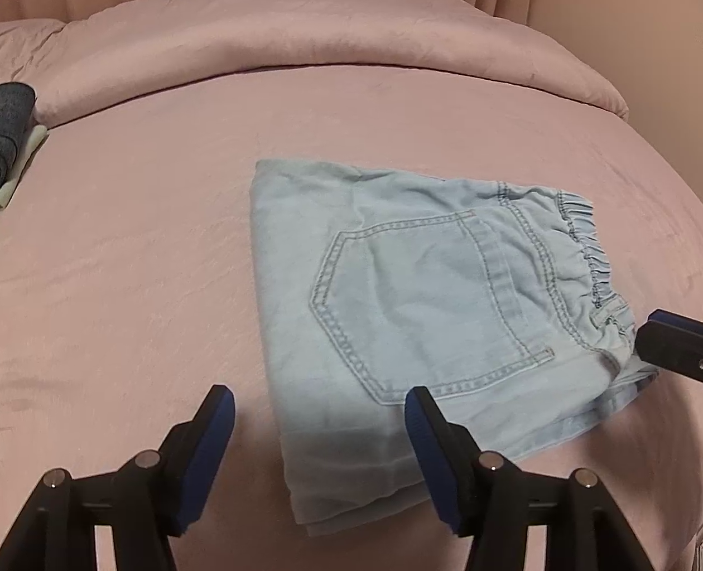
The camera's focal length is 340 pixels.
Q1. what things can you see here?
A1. folded denim garment, bed cover, dark and pale cloth items, gripper fingers

Q2. Check if the pink duvet near (323, 35) is closer to camera than the pink bedspread near (111, 288). Yes or no?
A2. no

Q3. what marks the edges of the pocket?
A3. double rows of stitching

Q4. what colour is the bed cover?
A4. dusty pink

